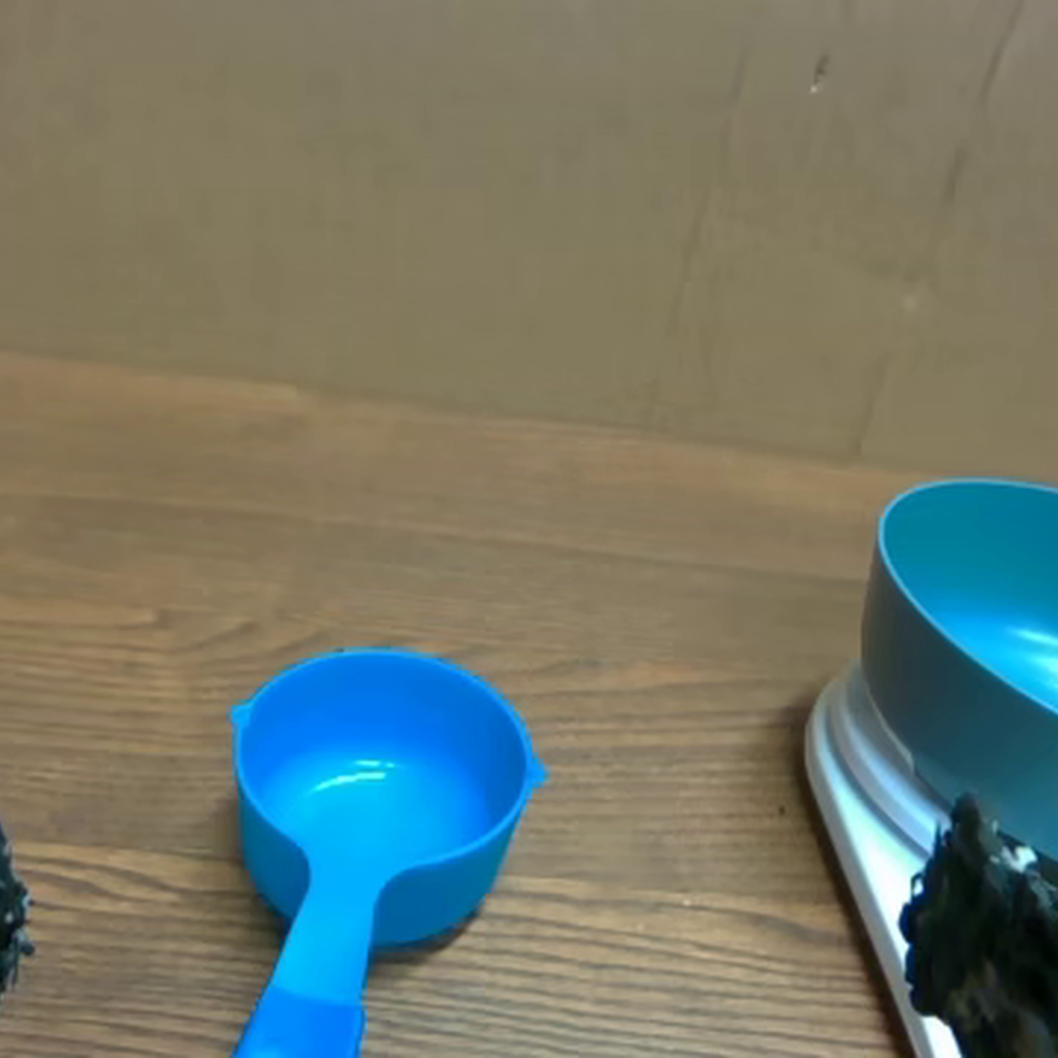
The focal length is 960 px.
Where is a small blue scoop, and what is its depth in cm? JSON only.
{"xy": [389, 774], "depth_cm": 31.9}
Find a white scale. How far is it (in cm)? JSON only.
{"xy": [880, 809], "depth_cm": 31.8}
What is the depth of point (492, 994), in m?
0.268
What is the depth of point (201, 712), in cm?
34.6
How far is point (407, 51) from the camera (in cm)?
52.3
